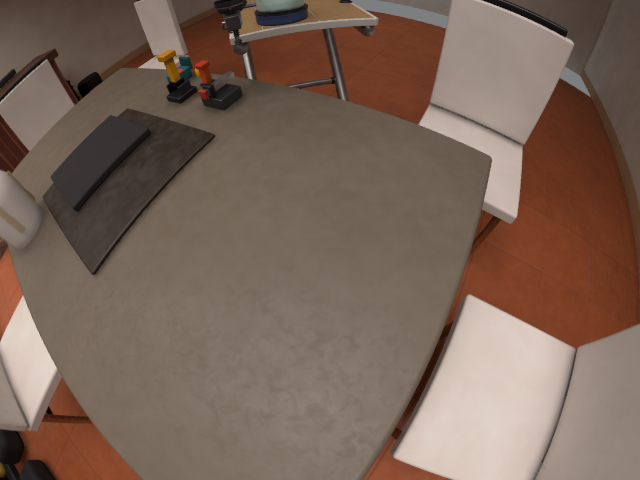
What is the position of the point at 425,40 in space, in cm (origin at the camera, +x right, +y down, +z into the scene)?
(132.3, -250.2, 274.5)

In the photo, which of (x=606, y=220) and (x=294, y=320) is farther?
(x=606, y=220)

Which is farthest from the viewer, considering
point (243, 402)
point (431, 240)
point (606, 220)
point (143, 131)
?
point (606, 220)

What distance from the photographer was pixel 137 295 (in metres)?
0.523

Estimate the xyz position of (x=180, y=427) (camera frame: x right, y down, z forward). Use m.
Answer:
(-0.255, 0.343, 0.392)

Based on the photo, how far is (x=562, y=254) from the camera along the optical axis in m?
1.288

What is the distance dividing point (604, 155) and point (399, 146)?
9.832 feet

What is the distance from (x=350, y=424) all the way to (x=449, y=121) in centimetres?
127.0

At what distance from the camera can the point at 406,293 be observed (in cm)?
50.5

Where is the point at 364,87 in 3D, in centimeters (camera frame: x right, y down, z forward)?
(37.4, -128.3, 211.5)

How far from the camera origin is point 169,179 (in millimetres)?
669

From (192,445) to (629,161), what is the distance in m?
3.673

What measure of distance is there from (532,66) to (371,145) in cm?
84.9

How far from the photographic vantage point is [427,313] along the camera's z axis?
48.3 cm

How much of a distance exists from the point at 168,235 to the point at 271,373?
392 millimetres

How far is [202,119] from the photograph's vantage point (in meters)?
0.810

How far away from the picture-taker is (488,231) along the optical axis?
106.5cm

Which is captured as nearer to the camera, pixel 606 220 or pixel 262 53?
pixel 606 220

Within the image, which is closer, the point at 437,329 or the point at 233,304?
the point at 437,329

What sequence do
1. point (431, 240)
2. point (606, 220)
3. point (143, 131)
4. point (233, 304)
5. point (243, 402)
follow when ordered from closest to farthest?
1. point (243, 402)
2. point (233, 304)
3. point (431, 240)
4. point (143, 131)
5. point (606, 220)

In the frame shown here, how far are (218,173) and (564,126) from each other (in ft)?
10.393

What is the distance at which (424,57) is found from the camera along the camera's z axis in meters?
2.460

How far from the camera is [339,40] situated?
2698 millimetres
